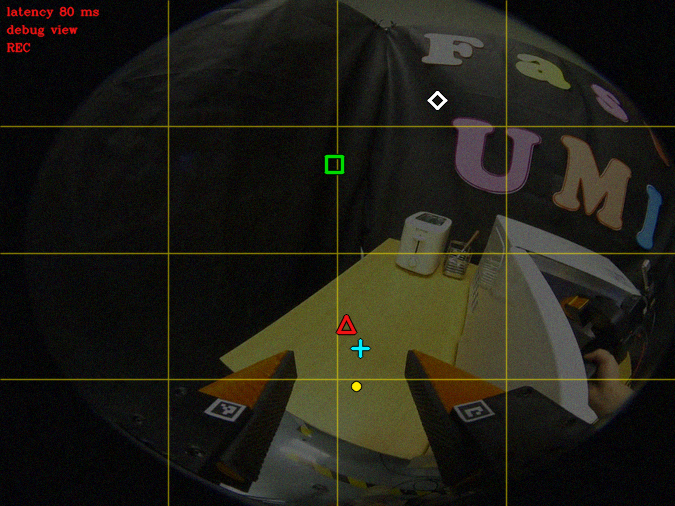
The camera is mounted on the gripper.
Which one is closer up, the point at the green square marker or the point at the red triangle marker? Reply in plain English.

The point at the red triangle marker sits closer.

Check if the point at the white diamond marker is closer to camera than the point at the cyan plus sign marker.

No.

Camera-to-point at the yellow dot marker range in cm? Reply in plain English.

Its depth is about 28.8cm.

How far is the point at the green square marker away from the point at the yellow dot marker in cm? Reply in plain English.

~72.5cm

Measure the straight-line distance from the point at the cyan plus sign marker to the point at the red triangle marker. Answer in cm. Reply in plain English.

Best guess: 6.7cm.

